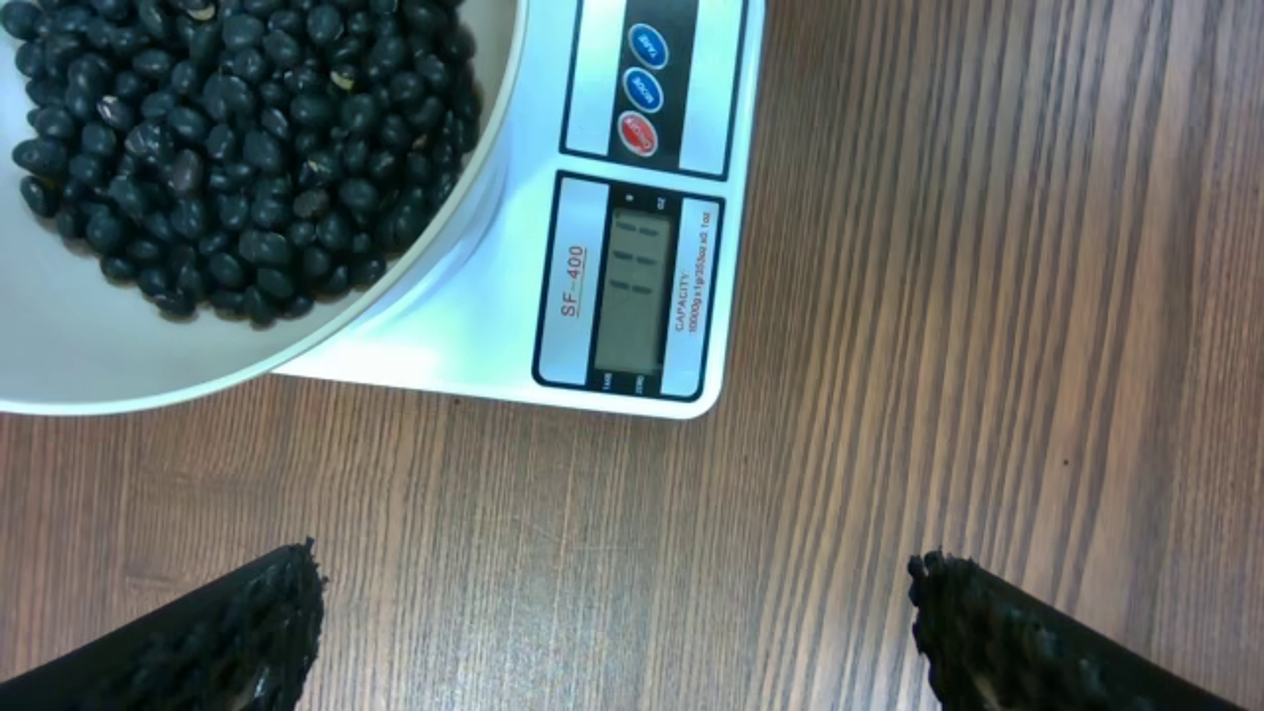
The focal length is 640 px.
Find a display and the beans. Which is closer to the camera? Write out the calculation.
Display: at (632, 277), depth ≈ 20.5 cm
Beans: at (239, 137), depth ≈ 16.5 cm
Depths: 16.5 < 20.5
Closer: beans
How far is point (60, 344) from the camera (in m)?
0.144
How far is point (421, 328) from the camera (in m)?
0.196
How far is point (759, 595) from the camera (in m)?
0.225
